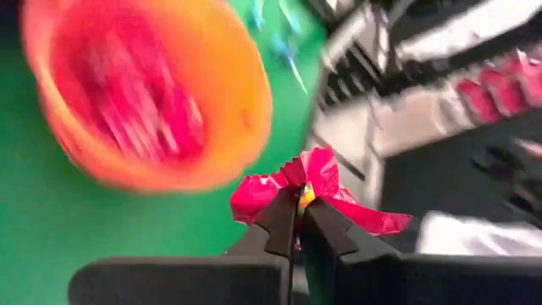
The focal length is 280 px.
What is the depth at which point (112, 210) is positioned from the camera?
274mm

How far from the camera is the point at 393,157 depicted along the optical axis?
97.29 inches

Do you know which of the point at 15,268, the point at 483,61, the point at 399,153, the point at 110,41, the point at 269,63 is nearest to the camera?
the point at 15,268

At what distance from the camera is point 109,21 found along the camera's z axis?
0.776ft

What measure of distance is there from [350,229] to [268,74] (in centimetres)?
44.4

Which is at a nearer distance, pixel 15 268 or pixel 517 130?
pixel 15 268

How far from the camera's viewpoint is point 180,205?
322mm

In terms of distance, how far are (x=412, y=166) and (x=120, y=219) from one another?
2390 mm

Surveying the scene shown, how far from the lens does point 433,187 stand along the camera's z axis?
6.603 ft

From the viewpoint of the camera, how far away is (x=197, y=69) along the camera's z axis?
295 mm

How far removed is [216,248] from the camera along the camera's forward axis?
339 mm

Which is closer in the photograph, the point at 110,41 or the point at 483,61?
the point at 110,41

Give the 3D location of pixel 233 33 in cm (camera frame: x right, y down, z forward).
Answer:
(-3.8, -11.8, 26.5)

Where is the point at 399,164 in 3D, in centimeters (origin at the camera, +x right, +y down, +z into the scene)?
(109.9, 8.4, 237.5)

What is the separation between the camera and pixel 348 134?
2.249 meters

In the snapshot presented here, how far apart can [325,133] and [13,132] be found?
1905mm

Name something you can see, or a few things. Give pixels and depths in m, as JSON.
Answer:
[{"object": "red packet", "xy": [323, 172], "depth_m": 0.110}]

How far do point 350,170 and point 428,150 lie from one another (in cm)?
72.2
